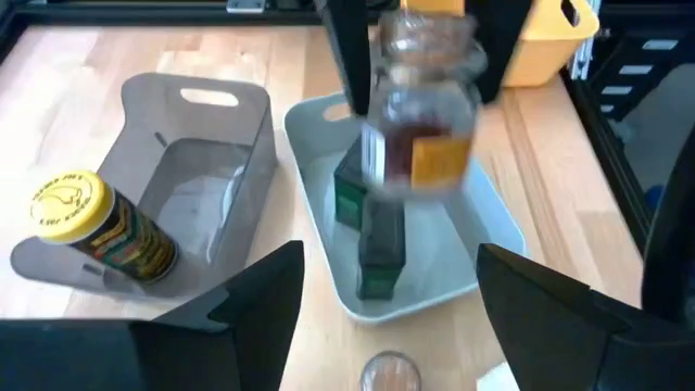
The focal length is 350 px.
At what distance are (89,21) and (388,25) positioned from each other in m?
0.56

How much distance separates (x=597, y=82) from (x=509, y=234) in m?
0.48

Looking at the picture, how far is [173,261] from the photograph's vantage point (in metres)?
0.31

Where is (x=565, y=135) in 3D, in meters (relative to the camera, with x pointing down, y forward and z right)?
(-0.074, 0.401, 0.247)

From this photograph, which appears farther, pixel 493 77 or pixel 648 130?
pixel 648 130

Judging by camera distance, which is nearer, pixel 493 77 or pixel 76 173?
pixel 493 77

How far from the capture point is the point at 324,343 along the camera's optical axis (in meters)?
0.29

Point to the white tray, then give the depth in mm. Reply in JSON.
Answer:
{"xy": [494, 223], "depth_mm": 268}

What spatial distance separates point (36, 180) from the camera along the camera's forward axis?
35.9cm

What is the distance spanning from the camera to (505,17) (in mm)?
105

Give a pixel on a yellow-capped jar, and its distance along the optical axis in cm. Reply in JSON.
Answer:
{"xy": [92, 223], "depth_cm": 22.0}

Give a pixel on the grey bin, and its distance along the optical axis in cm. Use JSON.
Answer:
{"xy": [206, 130], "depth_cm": 37.3}

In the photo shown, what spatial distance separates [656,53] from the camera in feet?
1.72

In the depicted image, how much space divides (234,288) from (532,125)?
0.42 meters

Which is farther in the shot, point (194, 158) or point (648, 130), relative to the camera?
point (648, 130)

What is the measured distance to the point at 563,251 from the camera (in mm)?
329

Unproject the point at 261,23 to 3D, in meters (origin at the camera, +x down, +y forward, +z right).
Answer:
(-0.243, 0.482, -0.124)

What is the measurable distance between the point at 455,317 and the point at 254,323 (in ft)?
0.87

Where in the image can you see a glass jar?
(421, 120)

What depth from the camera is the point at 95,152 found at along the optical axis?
37.8 cm

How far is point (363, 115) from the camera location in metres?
0.12
